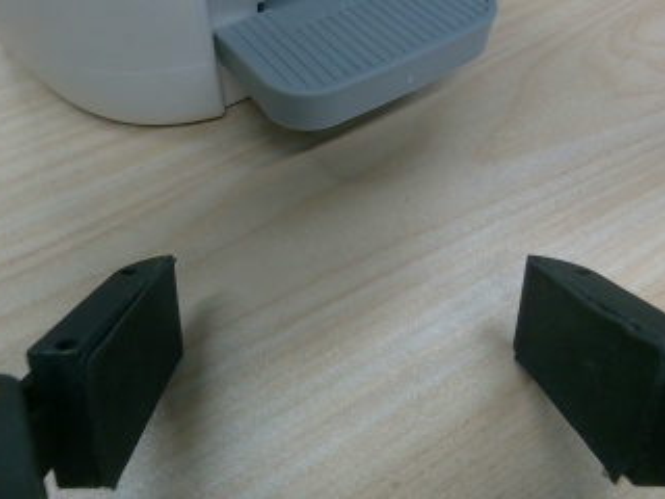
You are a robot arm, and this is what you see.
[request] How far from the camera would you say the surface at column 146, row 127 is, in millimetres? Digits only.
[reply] 137
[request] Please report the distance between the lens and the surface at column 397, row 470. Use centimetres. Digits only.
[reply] 9.4
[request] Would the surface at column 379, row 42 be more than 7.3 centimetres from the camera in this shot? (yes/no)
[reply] Yes
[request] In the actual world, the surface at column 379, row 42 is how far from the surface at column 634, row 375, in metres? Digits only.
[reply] 0.088
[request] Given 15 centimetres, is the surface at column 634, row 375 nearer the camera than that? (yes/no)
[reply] Yes
